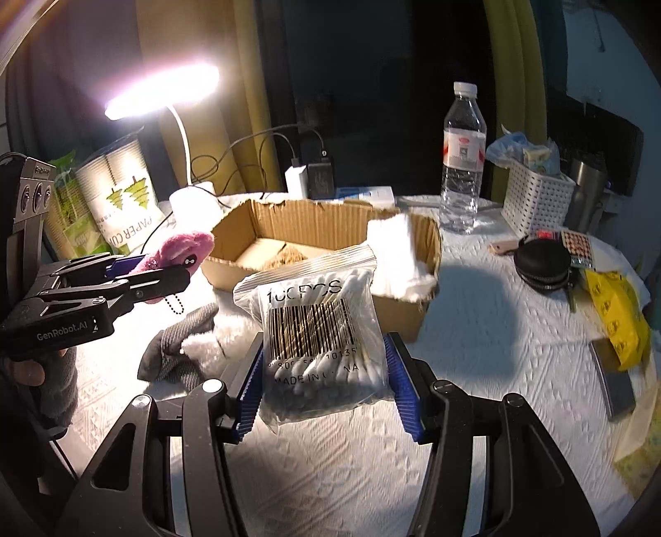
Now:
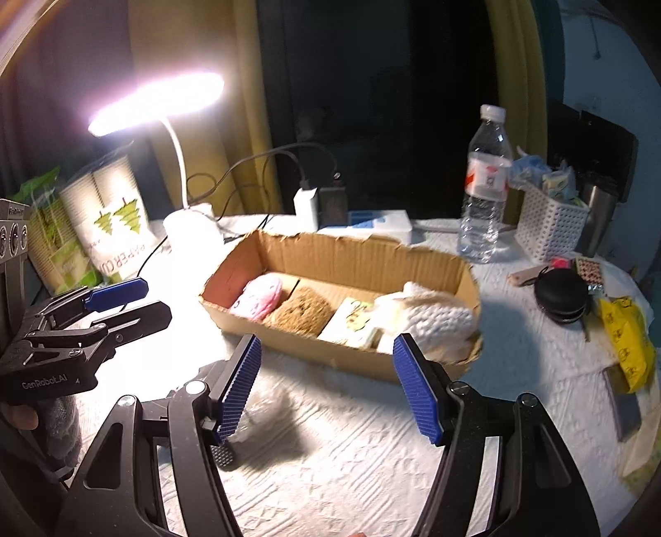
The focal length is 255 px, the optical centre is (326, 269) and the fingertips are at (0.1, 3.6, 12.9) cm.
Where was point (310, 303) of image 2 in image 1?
[291, 258]
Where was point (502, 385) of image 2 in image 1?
[473, 341]
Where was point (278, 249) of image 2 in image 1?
[267, 216]
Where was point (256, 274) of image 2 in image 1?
[249, 240]
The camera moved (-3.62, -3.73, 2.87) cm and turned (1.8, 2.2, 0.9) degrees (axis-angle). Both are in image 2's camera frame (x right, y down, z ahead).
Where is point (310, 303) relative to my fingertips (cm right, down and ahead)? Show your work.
In image 1: (291, 258)
Lens distortion: small
Without the rotation = (291, 258) rotated by (-1.8, -2.2, -0.9) degrees = (281, 267)
Parallax in y = 267 - 303 = -36 px
Pixels from centre = 267 - 269 = -2 px
Depth = (focal length * move down - pixels from centre * move ahead) / parallax = (255 * (-3.73) - (-2) * 2.87) / (-36) = (-951.15 - (-5.74)) / (-36) = -945.41 / (-36) = 26.3 cm
Right of the camera = (x - centre x) * depth / focal length = (310 - 326) * 26.3 / 255 = -1.7 cm
Down from the camera = (y - centre y) * depth / focal length = (303 - 269) * 26.3 / 255 = 3.5 cm
Offset = (right, down, depth) - fingertips = (-1.7, 3.5, 26.3) - (0.1, 3.6, 12.9) = (-1.8, -0.1, 13.4) cm
Between the fingers? no
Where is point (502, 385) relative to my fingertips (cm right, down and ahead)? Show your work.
In image 1: (473, 341)
Lens distortion: too large to triangulate
Estimated depth: about 18.6 cm
Right of the camera: about 17.3 cm
Down from the camera: about 11.4 cm
Offset = (right, down, depth) - fingertips = (17.3, 11.4, 18.6) - (0.1, 3.6, 12.9) = (17.2, 7.8, 5.7) cm
Between the fingers? no
